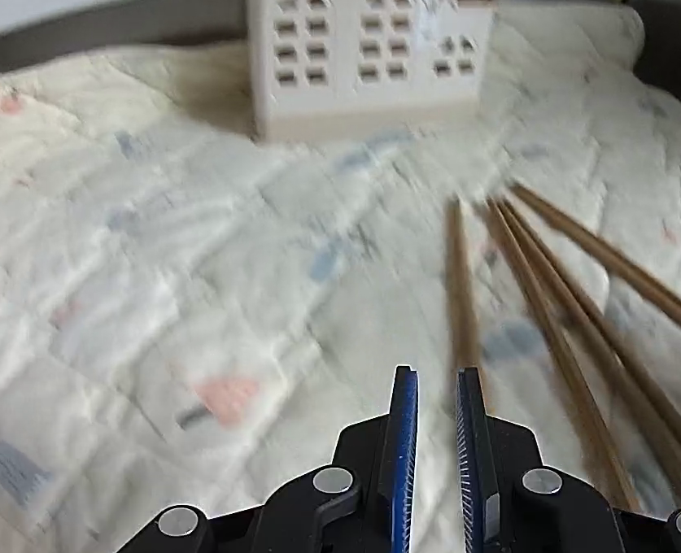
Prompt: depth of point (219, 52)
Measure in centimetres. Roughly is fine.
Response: Somewhere near 39 centimetres.

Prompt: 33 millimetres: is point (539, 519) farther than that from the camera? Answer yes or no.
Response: Yes

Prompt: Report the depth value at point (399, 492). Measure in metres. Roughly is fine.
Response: It's roughly 0.08 metres from the lens.

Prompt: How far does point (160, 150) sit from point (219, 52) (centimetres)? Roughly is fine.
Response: ~10 centimetres

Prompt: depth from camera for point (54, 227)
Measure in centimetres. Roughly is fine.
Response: 31 centimetres or so.

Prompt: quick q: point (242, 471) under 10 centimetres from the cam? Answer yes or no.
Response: No

